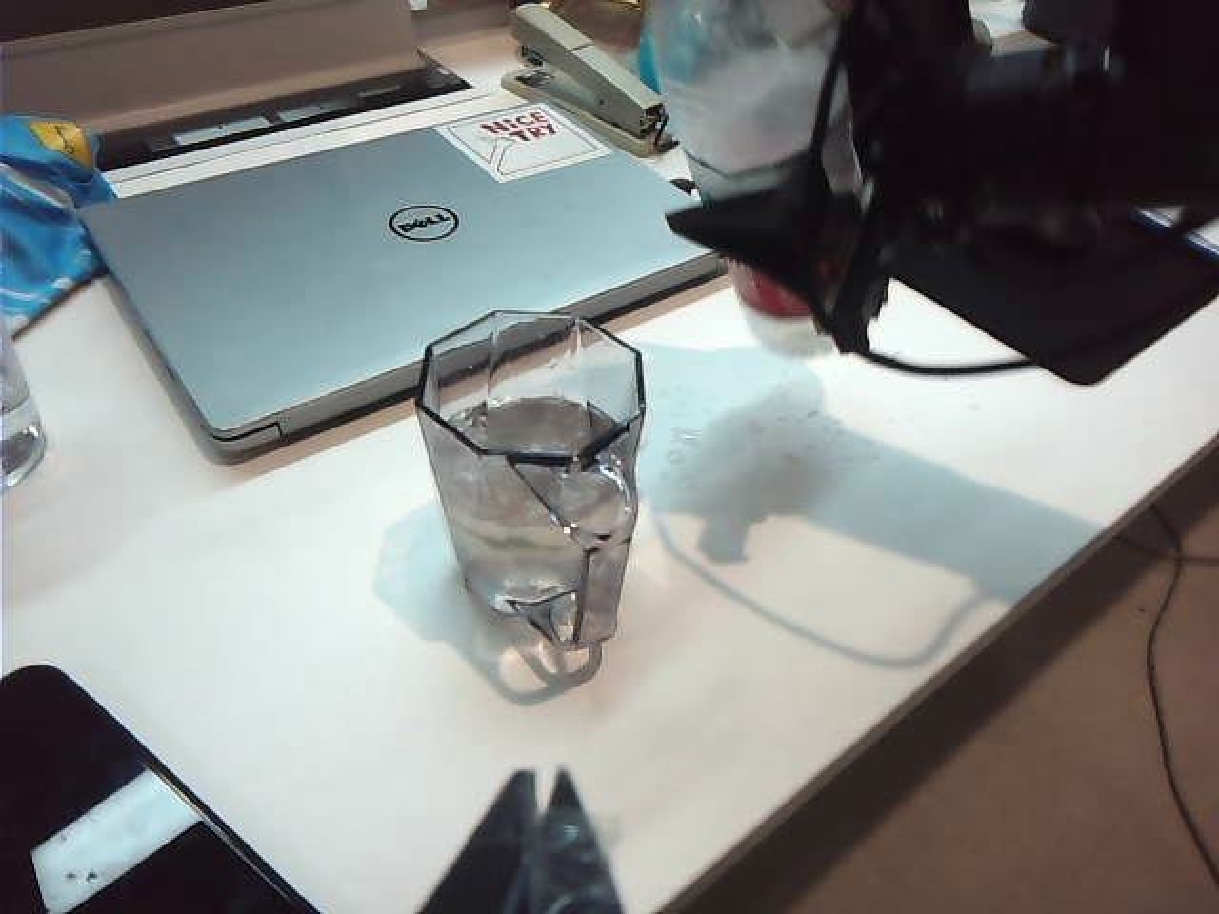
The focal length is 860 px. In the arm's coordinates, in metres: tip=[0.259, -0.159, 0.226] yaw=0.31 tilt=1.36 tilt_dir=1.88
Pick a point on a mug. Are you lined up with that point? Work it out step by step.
Mug: pixel (536, 475)
Where the gripper would land, going straight down: below the picture
Error right in the picture ~ -0.019 m
Error up in the picture ~ 0.152 m
Picture right, in the arm's axes = (cos(yaw), sin(yaw)) = (cos(0.31), sin(0.31)) = (0.952, 0.305)
Picture up, in the arm's axes = (-sin(yaw), cos(yaw)) = (-0.305, 0.952)
Move = error right * picture right + error up * picture up = -0.019 * (0.952, 0.305) + 0.152 * (-0.305, 0.952) = (-0.064, 0.139) m
New position = tip + move = (0.259, -0.159) + (-0.064, 0.139) = (0.195, -0.020) m
Length of the move = sqrt((-0.064)**2 + 0.139**2) = 0.153 m
Lined up (within 0.02 m)? 0.153 >= 0.02, so no
